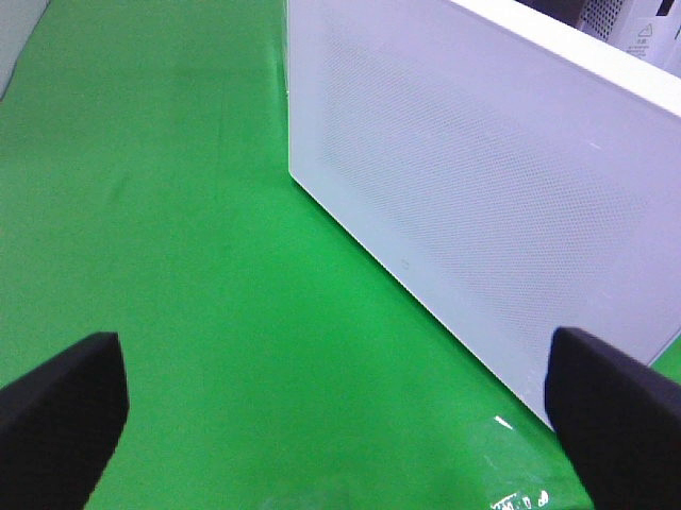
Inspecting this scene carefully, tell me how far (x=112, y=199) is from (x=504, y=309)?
0.377 metres

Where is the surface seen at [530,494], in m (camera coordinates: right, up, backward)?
(0.126, -0.172, -0.347)

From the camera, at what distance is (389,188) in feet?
1.304

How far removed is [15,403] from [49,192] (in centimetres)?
49.2

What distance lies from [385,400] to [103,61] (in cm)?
55.9

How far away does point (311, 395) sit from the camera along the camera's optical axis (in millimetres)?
387

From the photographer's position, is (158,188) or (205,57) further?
(205,57)

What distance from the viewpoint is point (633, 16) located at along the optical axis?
430 mm

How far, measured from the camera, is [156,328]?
16.53 inches

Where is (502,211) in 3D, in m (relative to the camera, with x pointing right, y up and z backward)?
(0.098, 0.012, -0.314)

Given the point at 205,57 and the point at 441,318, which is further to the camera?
the point at 205,57

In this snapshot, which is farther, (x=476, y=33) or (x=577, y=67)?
(x=476, y=33)

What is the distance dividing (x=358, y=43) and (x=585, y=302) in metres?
0.215

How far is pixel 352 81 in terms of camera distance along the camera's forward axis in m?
0.376

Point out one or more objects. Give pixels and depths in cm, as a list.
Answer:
- door [479,192]: 32.3 cm

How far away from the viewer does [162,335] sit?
16.39 inches

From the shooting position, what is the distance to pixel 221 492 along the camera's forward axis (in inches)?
13.47

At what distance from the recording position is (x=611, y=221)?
25.9 centimetres
